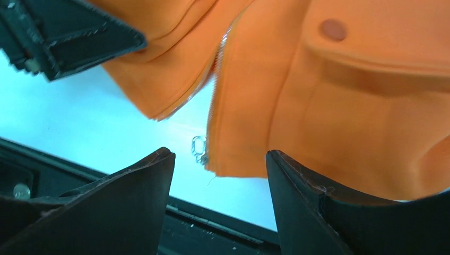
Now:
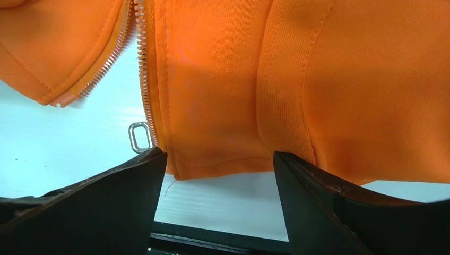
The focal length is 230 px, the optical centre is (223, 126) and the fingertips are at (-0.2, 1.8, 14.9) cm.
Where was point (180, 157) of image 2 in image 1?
[221, 161]
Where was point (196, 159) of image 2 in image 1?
[231, 163]
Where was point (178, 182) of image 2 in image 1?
[216, 178]
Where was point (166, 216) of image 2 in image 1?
[206, 203]
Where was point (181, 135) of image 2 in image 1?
[223, 147]
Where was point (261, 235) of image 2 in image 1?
[274, 228]
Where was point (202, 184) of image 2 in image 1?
[234, 183]
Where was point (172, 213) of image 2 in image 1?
[210, 201]
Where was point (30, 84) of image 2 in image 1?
[144, 105]
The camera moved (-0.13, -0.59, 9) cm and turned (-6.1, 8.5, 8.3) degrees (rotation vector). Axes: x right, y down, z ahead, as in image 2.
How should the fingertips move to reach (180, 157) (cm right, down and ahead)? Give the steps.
Match in image 1: (221, 161)
Lens distortion: small
Without the rotation = (221, 161) rotated by (6.1, -8.5, -8.3) degrees = (190, 139)
Parallax in y = 139 - 157 = -18 px
Pixels from centre = 139 - 126 = 13 px
Depth = (focal length · move down - pixels from centre · move ahead) / parallax = (230 · (-0.59) - 13 · 9) / (-18) = (-135.7 - 117) / (-18) = -252.7 / (-18) = 14.0 cm
Right of the camera = (x - centre x) · depth / focal length = (180 - 223) · 14.0 / 230 = -2.6 cm
Down from the camera = (y - centre y) · depth / focal length = (157 - 126) · 14.0 / 230 = 1.9 cm
From the fingertips = (right, down, depth) - fingertips = (-2.6, 1.9, 14.0) - (-0.2, 1.8, 14.9) = (-2.4, 0.1, -0.9) cm
Would the fingertips close on that exact spot? maybe
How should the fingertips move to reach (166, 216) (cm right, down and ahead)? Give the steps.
Match in image 1: (206, 203)
Lens distortion: small
Without the rotation = (206, 203) rotated by (6.1, -8.5, -8.3) degrees = (182, 182)
Parallax in y = 182 - 216 = -34 px
Pixels from centre = 182 - 126 = 56 px
Depth = (focal length · move down - pixels from centre · move ahead) / parallax = (230 · (-0.59) - 56 · 9) / (-34) = (-135.7 - 504) / (-34) = -639.7 / (-34) = 18.8 cm
Right of the camera = (x - centre x) · depth / focal length = (166 - 223) · 18.8 / 230 = -4.7 cm
Down from the camera = (y - centre y) · depth / focal length = (216 - 126) · 18.8 / 230 = 7.4 cm
From the fingertips = (right, down, depth) - fingertips = (-4.7, 7.4, 18.8) - (-0.2, 1.8, 14.9) = (-4.5, 5.6, 3.9) cm
Would the fingertips close on that exact spot? no
